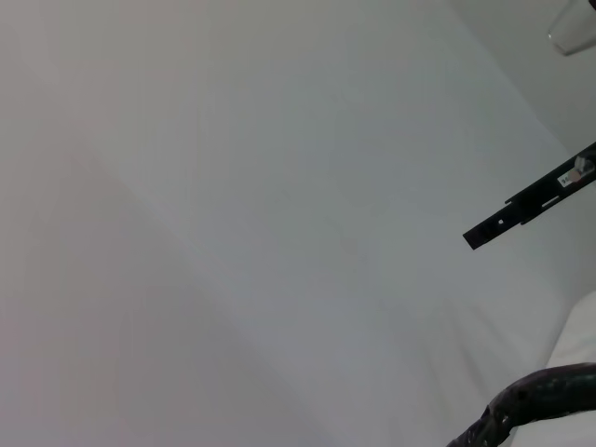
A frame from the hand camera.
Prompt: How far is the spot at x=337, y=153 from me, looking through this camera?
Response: 19.6 inches.

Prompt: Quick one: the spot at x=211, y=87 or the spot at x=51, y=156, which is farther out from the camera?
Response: The spot at x=211, y=87.

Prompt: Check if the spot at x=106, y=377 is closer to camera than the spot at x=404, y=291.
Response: Yes.

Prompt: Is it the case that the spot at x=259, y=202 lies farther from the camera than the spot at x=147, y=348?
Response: Yes.

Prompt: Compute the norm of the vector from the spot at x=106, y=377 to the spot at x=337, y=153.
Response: 10.4 inches.

